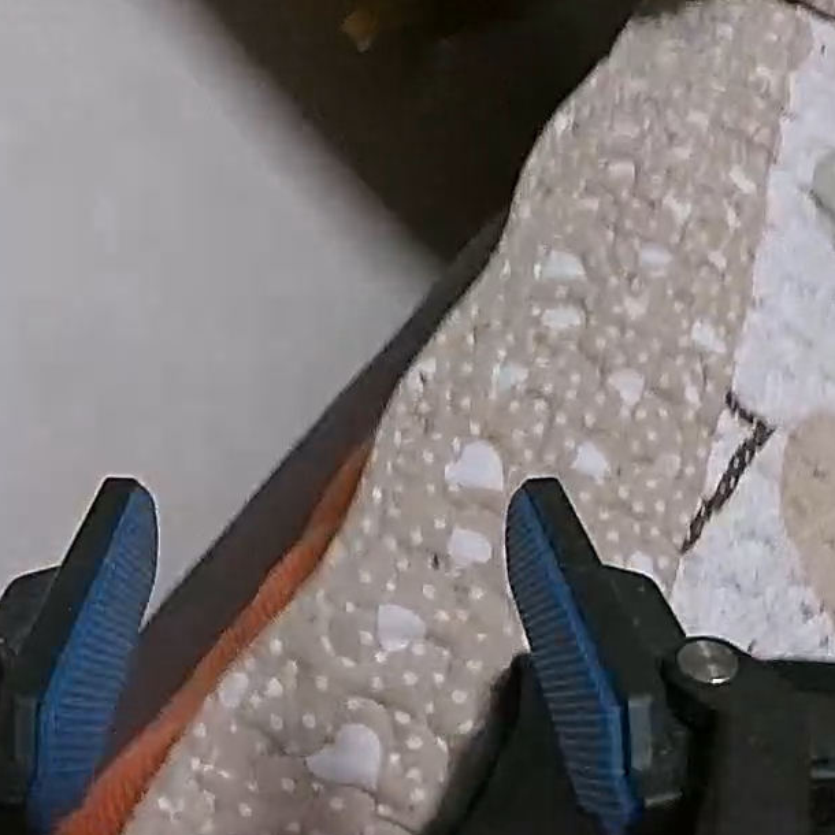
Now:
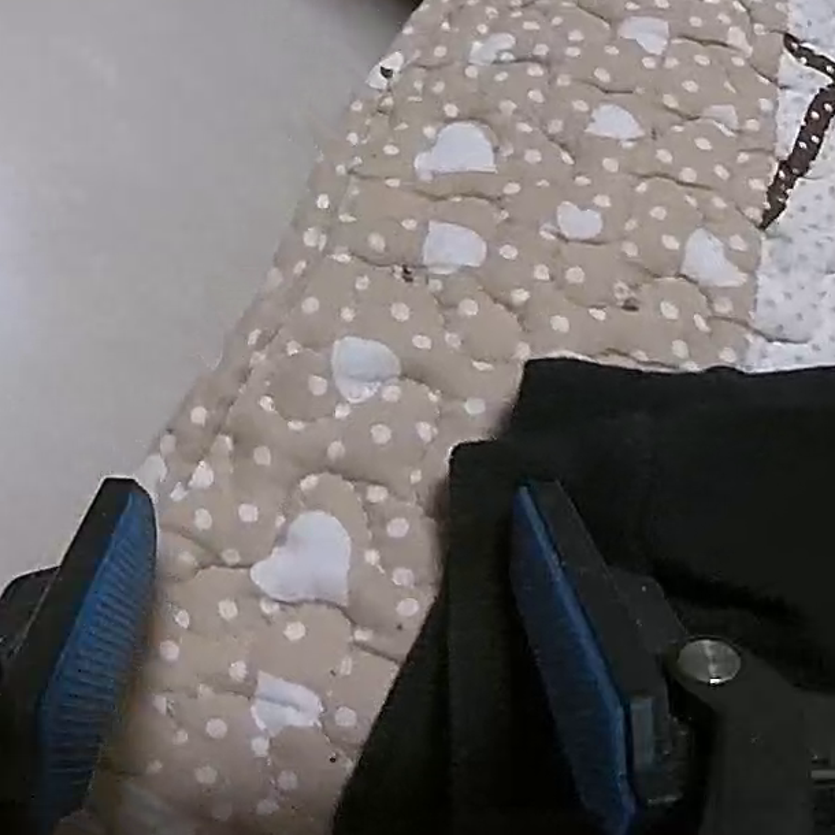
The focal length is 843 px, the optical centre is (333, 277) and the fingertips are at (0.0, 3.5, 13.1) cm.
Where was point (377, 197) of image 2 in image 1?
[417, 498]
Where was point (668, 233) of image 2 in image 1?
[617, 553]
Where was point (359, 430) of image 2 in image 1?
[394, 672]
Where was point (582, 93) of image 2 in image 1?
[572, 432]
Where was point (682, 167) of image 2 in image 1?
[634, 501]
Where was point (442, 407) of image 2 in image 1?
[451, 662]
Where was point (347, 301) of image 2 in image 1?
[390, 577]
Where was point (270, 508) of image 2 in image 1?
[324, 719]
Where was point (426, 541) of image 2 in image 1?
[434, 754]
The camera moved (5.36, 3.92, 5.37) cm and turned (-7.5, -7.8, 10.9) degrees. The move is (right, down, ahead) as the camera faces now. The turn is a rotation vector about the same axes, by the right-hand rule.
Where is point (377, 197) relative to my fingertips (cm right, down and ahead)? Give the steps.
In image 1: (417, 498)
Lens distortion: small
With the camera's turn undone = (417, 498) rotated by (7.5, 7.8, -10.9) degrees = (562, 357)
Shift in x = 562 - 377 = 185 px
Pixels from centre = 562 - 333 = 229 px
Depth = (focal length * move right - pixels from centre * move ahead) / shift = (843 * 5.36 - 229 * 5.37) / 185 = (4518.48 - 1229.73) / 185 = 3288.75 / 185 = 17.8 cm
Right of the camera = (x - centre x) * depth / focal length = (377 - 333) * 17.8 / 843 = 0.9 cm
Down from the camera = (y - centre y) * depth / focal length = (197 - 277) * 17.8 / 843 = -1.7 cm
From the fingertips = (right, down, depth) - fingertips = (0.9, -1.7, 17.8) - (0.0, 3.5, 13.1) = (0.9, -5.2, 4.7) cm
Between the fingers? no
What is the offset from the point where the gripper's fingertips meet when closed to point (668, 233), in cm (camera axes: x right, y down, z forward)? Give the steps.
In image 1: (617, 553)
Lens distortion: too large to triangulate
Depth ≈ 16.1 cm
Right of the camera ≈ 6.8 cm
Down from the camera ≈ -0.9 cm
From the fingertips = (right, down, depth) - fingertips = (6.8, -0.9, 16.1) - (0.0, 3.5, 13.1) = (6.8, -4.4, 3.0) cm
Between the fingers? no
